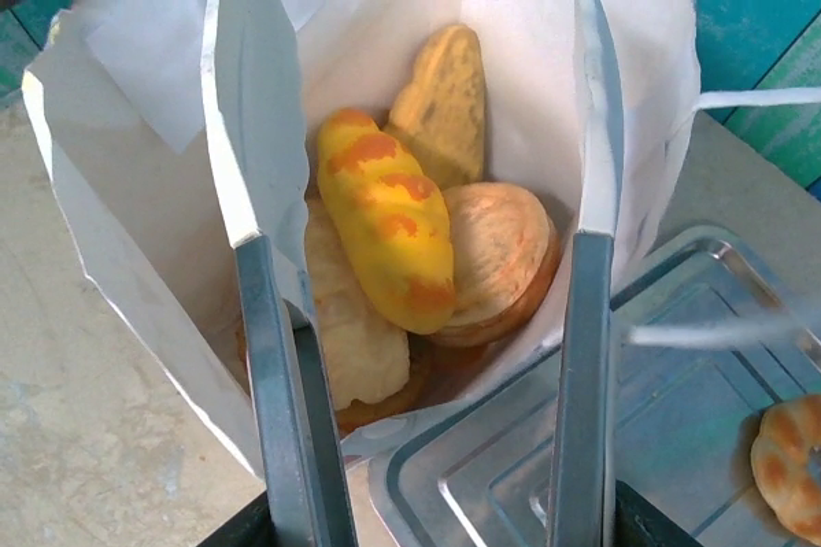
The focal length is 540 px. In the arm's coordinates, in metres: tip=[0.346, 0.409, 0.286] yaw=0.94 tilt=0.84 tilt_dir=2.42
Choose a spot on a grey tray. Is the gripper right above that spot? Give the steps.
Grey tray: at (644, 454)
Going straight down, the gripper lands at: (406, 520)
Gap right in the picture ≈ 0.167 m
Gap up in the picture ≈ 0.045 m
Picture right, in the arm's axes = (cos(yaw), sin(yaw)) = (cos(0.94), sin(0.94)) = (0.590, 0.808)
Picture up, in the arm's axes = (-sin(yaw), cos(yaw)) = (-0.808, 0.590)
Move = gap right × picture right + gap up × picture up = 0.167 × (0.590, 0.808) + 0.045 × (-0.808, 0.590) = (0.062, 0.161) m
Target = tip + move = (0.346, 0.409) + (0.062, 0.161) = (0.408, 0.570) m
Distance to move = √(0.062² + 0.161²) = 0.173 m
Lined up (within 0.02 m)? 0.173 ≥ 0.02, so no
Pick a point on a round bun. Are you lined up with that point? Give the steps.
Round bun: at (496, 252)
Going straight down, the gripper lands at: (406, 520)
Gap right in the picture ≈ 0.035 m
Gap up in the picture ≈ 0.118 m
Picture right, in the arm's axes = (cos(yaw), sin(yaw)) = (cos(0.94), sin(0.94)) = (0.590, 0.808)
Picture up, in the arm's axes = (-sin(yaw), cos(yaw)) = (-0.808, 0.590)
Move = gap right × picture right + gap up × picture up = 0.035 × (0.590, 0.808) + 0.118 × (-0.808, 0.590) = (-0.075, 0.098) m
Target = tip + move = (0.346, 0.409) + (-0.075, 0.098) = (0.271, 0.507) m
Distance to move = √((-0.075)² + 0.098²) = 0.123 m
Lined up (within 0.02 m)? 0.123 ≥ 0.02, so no
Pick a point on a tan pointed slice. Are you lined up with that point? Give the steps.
Tan pointed slice: at (442, 96)
Going straight down, the gripper lands at: (406, 520)
Gap right in the picture ≈ 0.010 m
Gap up in the picture ≈ 0.207 m
Picture right, in the arm's axes = (cos(yaw), sin(yaw)) = (cos(0.94), sin(0.94)) = (0.590, 0.808)
Picture up, in the arm's axes = (-sin(yaw), cos(yaw)) = (-0.808, 0.590)
Move = gap right × picture right + gap up × picture up = 0.010 × (0.590, 0.808) + 0.207 × (-0.808, 0.590) = (-0.161, 0.130) m
Target = tip + move = (0.346, 0.409) + (-0.161, 0.130) = (0.185, 0.539) m
Distance to move = √((-0.161)² + 0.130²) = 0.207 m
Lined up (within 0.02 m)? 0.207 ≥ 0.02, so no
